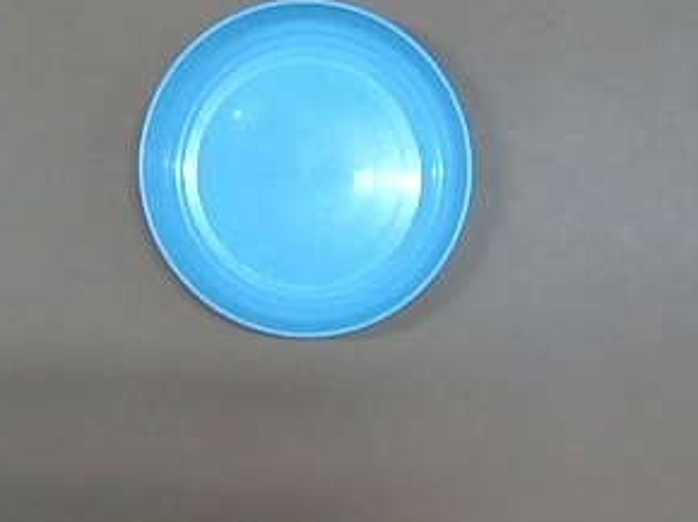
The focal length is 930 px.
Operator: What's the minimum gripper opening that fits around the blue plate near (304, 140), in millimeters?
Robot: Close to 196 millimeters.
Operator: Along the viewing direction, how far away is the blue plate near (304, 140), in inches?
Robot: The camera is 22.3 inches from the blue plate near (304, 140).
